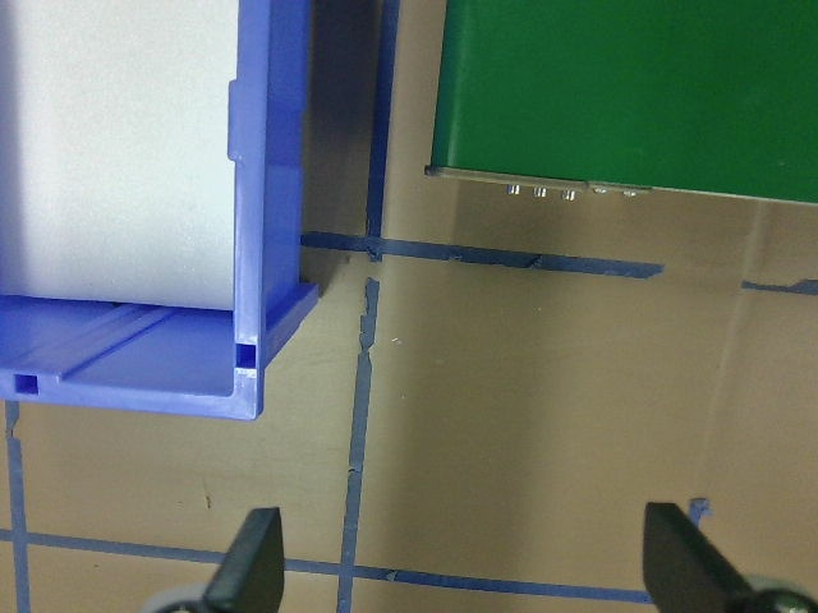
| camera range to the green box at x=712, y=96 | 28.3 cm |
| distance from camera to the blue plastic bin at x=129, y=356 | 28.7 cm |
